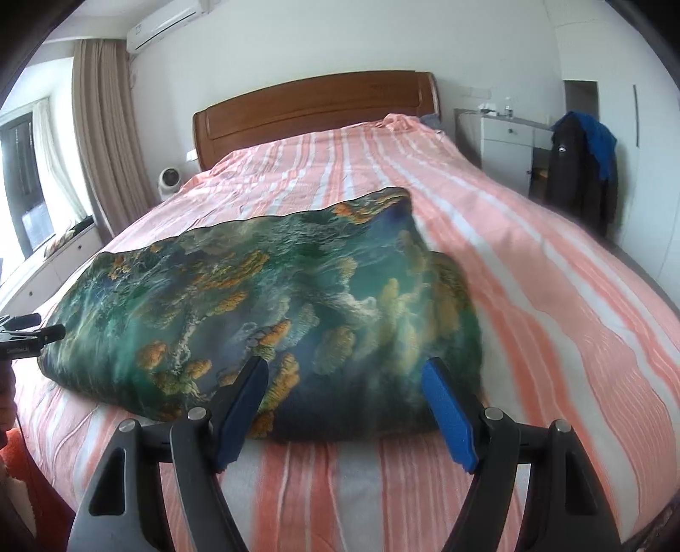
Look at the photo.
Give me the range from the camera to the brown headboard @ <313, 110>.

153.6 centimetres

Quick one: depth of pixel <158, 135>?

166.1 centimetres

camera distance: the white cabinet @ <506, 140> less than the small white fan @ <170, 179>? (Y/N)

Y

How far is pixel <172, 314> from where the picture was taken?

17.6 centimetres

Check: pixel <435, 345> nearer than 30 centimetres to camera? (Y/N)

Y

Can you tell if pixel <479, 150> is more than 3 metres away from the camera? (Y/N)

N

